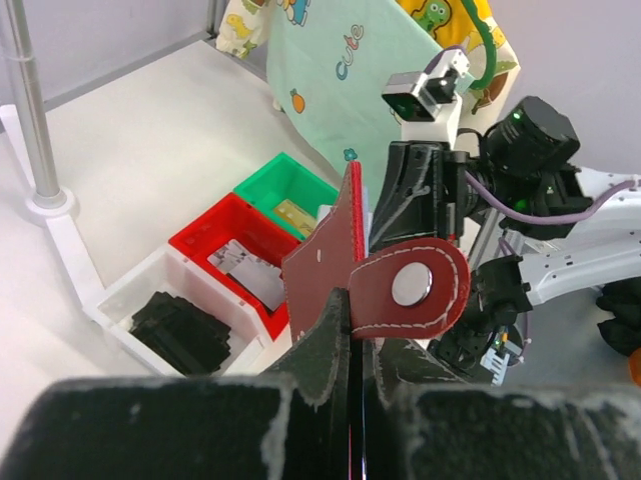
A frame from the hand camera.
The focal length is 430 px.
(1) What's the range from the camera to the point at (438, 317)? I need it in millimeters.
Solution: around 84 mm
(2) What's the range from the camera to the point at (380, 85)? I need it in millimeters.
Solution: around 602 mm
(3) What's the range from the camera to the point at (500, 365)? I need it in millimeters.
Solution: around 678 mm
(4) What's the range from the camera to the point at (82, 144)? I need it in millimeters.
Solution: around 701 mm
(5) What's the range from the camera to the point at (560, 173)? I need it in millimeters.
Solution: around 442 mm
